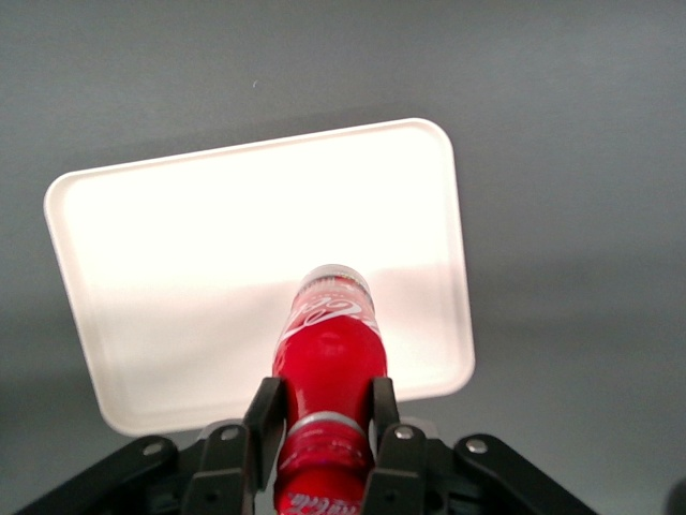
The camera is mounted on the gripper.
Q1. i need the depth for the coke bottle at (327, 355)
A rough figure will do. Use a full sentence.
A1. The coke bottle at (327, 355) appears at a camera distance of 148 mm.

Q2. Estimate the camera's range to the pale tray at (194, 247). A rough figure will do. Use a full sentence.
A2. The distance between the camera and the pale tray at (194, 247) comes out to 378 mm.

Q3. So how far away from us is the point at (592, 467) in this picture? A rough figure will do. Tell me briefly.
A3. The depth of the point at (592, 467) is 409 mm.

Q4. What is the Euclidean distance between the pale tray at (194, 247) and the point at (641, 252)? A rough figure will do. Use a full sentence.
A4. From the pale tray at (194, 247) to the point at (641, 252) it is 406 mm.

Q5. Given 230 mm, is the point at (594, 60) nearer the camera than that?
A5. no

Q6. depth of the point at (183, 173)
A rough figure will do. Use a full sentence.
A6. Measured from the camera, the point at (183, 173) is 365 mm away.

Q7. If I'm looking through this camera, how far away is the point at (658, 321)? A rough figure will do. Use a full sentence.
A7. The distance from the camera to the point at (658, 321) is 380 mm.

